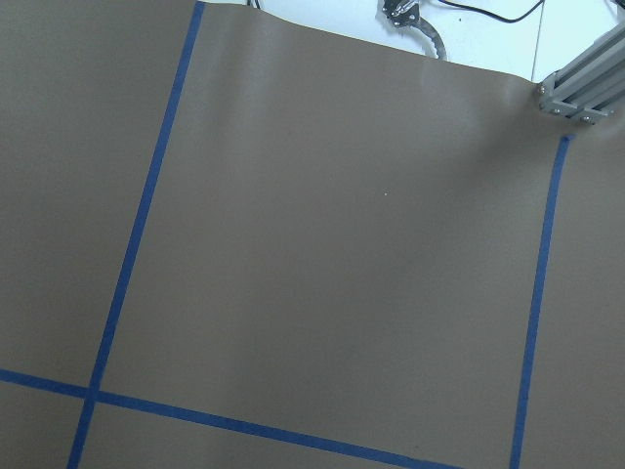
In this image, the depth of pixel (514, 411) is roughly 438 mm.
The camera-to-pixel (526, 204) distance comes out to 463 mm.
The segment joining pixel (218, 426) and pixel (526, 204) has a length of 372 mm.
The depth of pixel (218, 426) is 416 mm.
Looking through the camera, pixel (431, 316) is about 443 mm away.
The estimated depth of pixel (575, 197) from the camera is 468 mm.
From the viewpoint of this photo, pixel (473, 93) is 473 mm away.
